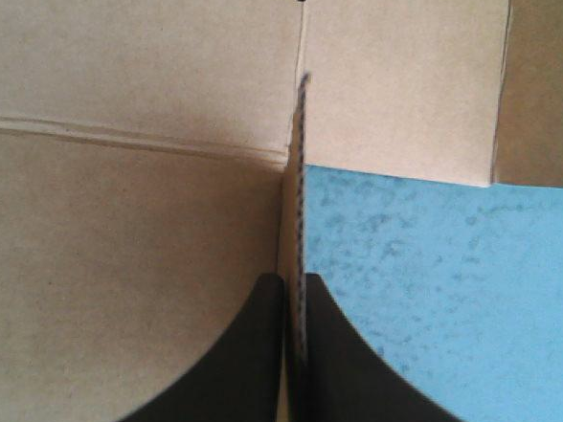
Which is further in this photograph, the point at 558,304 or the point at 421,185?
the point at 558,304

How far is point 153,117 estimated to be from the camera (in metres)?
0.179

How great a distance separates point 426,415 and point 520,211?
0.201 metres

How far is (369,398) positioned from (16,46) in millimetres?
163

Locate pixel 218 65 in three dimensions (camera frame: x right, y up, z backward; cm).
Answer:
(-2.5, 5.7, -18.3)

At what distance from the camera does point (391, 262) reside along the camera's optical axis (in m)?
0.220

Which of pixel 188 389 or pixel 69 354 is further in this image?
pixel 69 354

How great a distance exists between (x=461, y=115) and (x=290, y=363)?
166 mm

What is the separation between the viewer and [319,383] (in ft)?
0.248

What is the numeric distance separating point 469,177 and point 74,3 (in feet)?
0.603

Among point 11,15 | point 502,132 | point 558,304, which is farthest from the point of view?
point 558,304

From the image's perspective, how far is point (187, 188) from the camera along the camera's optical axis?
18.0 centimetres

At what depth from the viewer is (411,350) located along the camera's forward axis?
231 mm

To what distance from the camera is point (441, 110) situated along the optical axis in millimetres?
217

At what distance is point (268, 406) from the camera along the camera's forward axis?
0.229ft

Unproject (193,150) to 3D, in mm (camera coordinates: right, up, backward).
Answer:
(-34, 23, -183)

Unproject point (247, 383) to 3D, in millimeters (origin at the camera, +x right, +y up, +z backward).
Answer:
(-5, -26, -74)

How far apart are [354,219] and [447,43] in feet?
0.300

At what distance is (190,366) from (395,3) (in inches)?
6.86

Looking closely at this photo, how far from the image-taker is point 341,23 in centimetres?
19.7

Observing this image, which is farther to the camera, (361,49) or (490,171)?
(490,171)

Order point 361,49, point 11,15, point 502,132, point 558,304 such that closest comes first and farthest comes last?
point 11,15 → point 361,49 → point 502,132 → point 558,304

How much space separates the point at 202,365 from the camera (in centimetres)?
8.0
